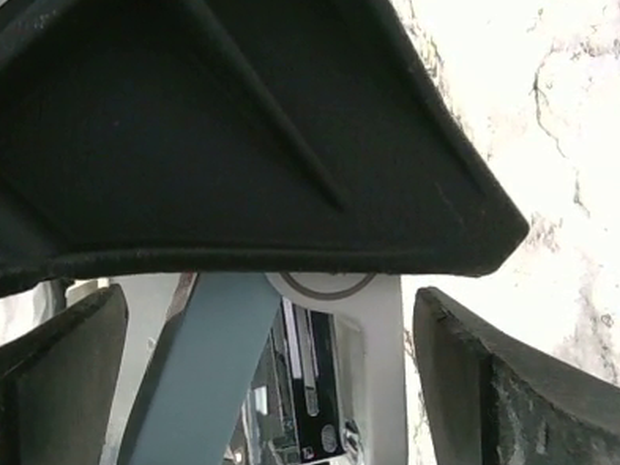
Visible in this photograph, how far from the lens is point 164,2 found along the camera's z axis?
0.264 ft

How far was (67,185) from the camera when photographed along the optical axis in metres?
0.082

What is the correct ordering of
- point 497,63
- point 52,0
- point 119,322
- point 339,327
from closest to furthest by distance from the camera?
point 52,0
point 339,327
point 119,322
point 497,63

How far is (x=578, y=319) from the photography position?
201 millimetres

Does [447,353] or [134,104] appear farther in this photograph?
[447,353]

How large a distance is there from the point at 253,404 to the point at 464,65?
24.2 centimetres

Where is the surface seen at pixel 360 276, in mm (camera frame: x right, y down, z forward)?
(9, 7, 106)

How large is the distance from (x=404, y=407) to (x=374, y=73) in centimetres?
6.0

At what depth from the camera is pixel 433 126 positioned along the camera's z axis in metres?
0.101

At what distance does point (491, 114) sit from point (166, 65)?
0.575 feet

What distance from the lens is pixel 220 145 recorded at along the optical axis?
0.089 meters

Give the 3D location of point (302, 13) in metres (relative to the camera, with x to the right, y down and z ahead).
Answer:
(-0.001, -0.033, 0.091)

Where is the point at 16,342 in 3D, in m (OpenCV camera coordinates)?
(-0.052, 0.020, 0.108)

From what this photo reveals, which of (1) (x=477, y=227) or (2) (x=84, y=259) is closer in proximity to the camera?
(2) (x=84, y=259)

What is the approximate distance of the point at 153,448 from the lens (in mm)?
103

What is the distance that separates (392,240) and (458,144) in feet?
0.063

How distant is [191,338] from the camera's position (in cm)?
10.0

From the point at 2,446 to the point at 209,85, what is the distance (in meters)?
0.059

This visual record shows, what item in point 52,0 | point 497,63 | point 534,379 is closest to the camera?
point 52,0

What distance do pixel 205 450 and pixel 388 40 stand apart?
0.239ft

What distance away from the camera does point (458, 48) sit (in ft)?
0.822

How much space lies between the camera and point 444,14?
0.258 metres

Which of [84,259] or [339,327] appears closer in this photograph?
[84,259]
